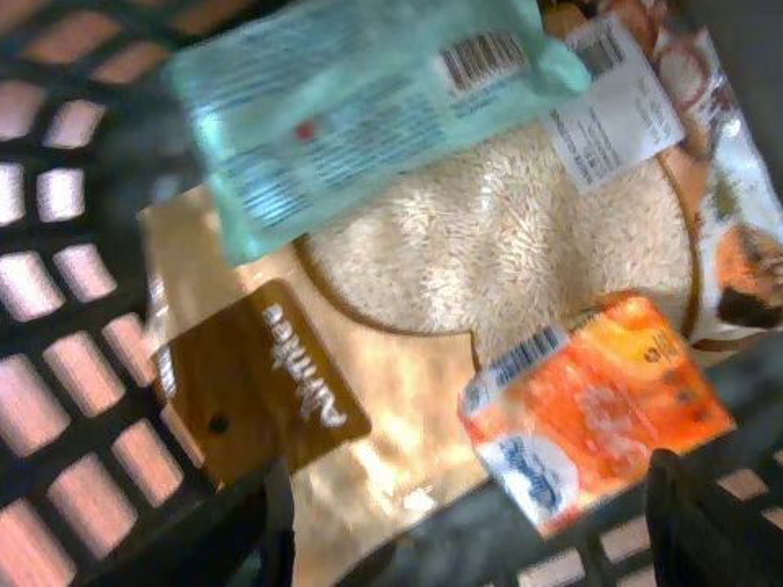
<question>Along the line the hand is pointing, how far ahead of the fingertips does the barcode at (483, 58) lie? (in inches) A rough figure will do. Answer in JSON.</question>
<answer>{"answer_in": 4}</answer>
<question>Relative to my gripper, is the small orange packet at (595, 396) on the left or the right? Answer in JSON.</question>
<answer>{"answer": "right"}</answer>
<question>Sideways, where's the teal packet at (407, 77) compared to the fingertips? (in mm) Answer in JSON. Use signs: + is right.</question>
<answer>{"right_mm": -18}</answer>
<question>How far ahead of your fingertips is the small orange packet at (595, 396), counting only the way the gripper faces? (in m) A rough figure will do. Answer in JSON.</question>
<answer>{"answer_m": 0.06}</answer>
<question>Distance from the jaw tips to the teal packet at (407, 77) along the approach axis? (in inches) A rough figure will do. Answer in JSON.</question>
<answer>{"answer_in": 4}</answer>
